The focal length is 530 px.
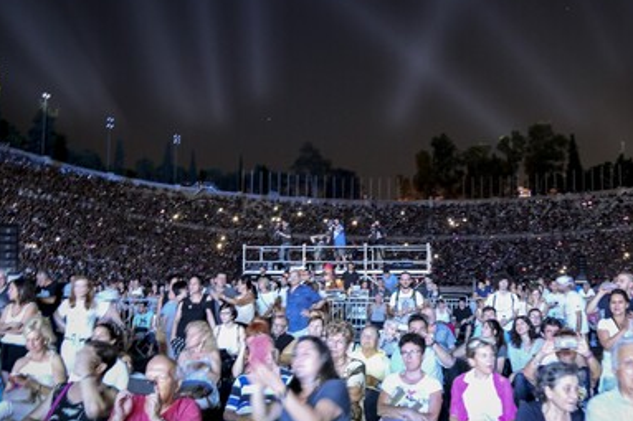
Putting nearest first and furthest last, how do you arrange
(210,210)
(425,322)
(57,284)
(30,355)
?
(30,355)
(425,322)
(57,284)
(210,210)

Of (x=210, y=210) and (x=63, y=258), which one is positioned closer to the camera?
(x=63, y=258)

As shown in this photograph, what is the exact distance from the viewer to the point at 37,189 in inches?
1024

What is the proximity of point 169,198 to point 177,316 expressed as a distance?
1070 inches

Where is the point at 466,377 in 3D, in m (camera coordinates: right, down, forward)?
(1.35, 1.51, 4.62)

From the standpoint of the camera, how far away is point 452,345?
8.06 meters

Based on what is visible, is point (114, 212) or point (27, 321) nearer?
point (27, 321)

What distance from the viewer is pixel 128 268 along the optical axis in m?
27.2

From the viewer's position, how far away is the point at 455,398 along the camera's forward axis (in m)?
4.58

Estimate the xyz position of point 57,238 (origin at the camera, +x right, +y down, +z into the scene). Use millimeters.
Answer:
(-11102, 1260, 24737)

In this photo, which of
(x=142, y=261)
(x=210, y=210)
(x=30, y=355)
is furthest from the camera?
(x=210, y=210)

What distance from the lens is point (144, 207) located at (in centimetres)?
3284

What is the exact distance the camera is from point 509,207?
124ft

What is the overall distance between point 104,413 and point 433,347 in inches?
147

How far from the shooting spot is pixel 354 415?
4.74m

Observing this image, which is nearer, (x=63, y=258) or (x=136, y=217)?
(x=63, y=258)

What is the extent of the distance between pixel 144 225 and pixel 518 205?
2522 cm

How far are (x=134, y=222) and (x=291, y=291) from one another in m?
22.7

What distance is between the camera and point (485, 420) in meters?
4.42

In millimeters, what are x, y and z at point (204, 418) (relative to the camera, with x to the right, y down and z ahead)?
(-1015, 1918, 5009)

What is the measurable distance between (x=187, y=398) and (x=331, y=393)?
1.14 m

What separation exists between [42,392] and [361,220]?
32693 millimetres

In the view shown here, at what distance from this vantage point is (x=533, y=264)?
31939mm
